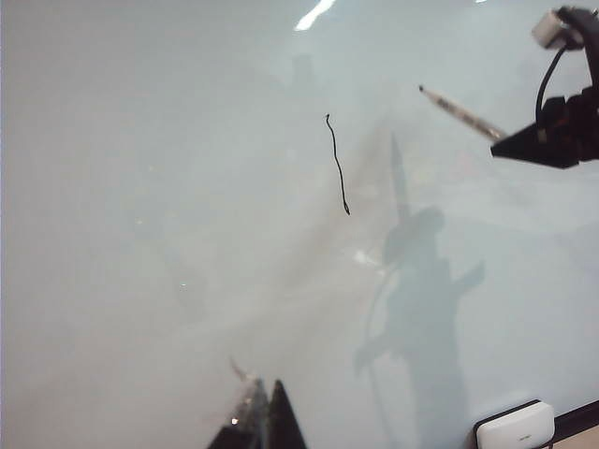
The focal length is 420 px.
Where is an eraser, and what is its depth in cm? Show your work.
Location: (514, 426)
Edges: (475, 424), (554, 424)
Span in pixels = 554 - 475 = 79 px
True span ≈ 12.5 cm
Distance from the camera = focal length × true span / span in pixels = 420 × 12.5 / 79 = 66.5 cm
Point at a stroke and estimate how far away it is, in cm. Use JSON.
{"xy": [336, 165], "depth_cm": 53.6}
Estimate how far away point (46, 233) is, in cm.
46.4
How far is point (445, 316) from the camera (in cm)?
60.8
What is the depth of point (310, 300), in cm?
55.3
